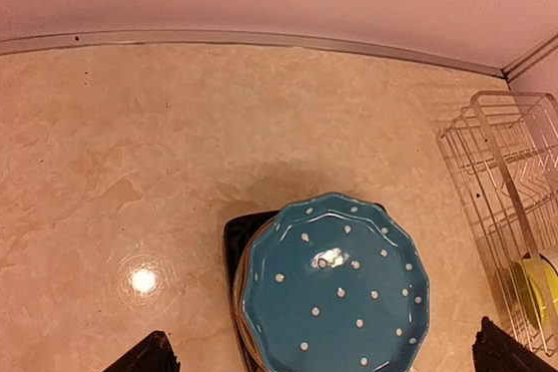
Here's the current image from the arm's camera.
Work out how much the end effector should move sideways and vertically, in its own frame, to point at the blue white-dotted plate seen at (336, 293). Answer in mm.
Right by 16 mm; down by 149 mm

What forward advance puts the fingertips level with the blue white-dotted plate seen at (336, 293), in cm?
About 17.4 cm

